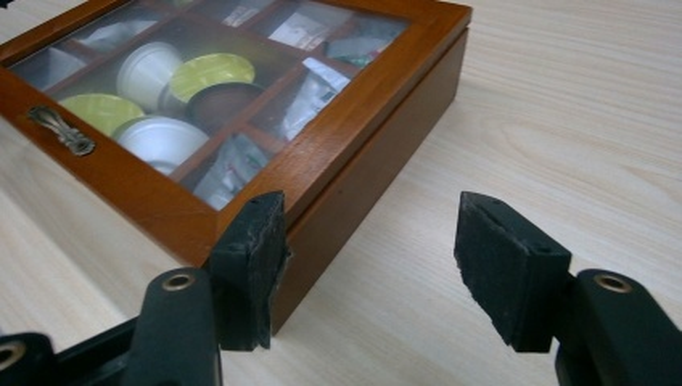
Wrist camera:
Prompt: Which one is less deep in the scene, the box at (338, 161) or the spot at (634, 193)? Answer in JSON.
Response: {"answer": "box at (338, 161)"}

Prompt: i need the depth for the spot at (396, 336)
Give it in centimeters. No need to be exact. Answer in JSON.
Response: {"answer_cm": 16}

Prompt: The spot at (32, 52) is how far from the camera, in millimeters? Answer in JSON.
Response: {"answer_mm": 231}

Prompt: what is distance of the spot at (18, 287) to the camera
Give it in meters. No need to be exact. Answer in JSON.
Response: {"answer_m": 0.19}

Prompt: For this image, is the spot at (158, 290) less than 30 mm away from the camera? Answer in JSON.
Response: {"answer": false}

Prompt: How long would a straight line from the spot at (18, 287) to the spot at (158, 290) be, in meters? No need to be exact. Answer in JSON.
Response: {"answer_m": 0.20}

